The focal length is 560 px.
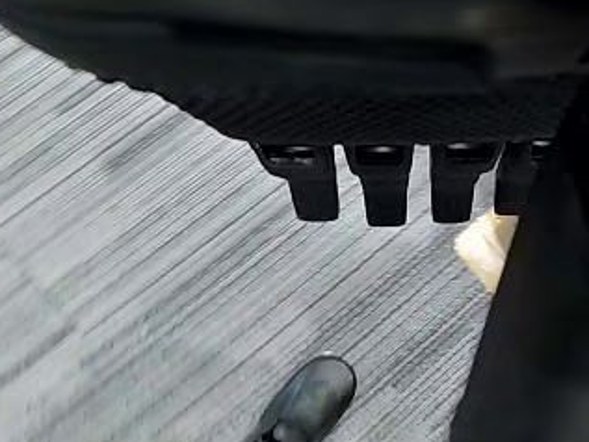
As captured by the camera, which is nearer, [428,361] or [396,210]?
[396,210]

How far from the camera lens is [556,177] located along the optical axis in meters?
0.053

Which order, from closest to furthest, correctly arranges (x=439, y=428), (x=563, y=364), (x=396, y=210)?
(x=563, y=364) → (x=396, y=210) → (x=439, y=428)

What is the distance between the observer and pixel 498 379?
0.056 metres

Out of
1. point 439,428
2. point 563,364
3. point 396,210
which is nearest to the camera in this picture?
point 563,364

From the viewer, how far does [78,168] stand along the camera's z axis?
654 millimetres

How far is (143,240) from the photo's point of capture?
2.085 ft

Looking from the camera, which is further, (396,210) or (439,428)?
(439,428)

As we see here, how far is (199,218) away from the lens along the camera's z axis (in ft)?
2.085

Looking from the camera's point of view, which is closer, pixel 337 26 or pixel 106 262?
pixel 337 26

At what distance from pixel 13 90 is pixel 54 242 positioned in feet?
0.527

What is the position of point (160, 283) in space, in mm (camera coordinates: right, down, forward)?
(-135, 67, 628)

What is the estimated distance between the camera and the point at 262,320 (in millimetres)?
612

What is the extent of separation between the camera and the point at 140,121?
2.162 feet

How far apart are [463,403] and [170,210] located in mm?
592

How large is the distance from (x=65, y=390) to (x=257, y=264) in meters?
0.227

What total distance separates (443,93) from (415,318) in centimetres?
55.8

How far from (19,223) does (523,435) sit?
0.664m

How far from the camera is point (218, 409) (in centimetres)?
60.0

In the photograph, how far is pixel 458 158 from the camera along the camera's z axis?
0.128 metres

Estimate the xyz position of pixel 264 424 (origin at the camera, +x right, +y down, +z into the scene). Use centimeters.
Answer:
(-3.1, 20.8, 57.3)

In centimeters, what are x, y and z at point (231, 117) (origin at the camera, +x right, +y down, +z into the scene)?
(-0.8, -1.4, 8.8)

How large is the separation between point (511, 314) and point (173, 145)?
0.619 meters
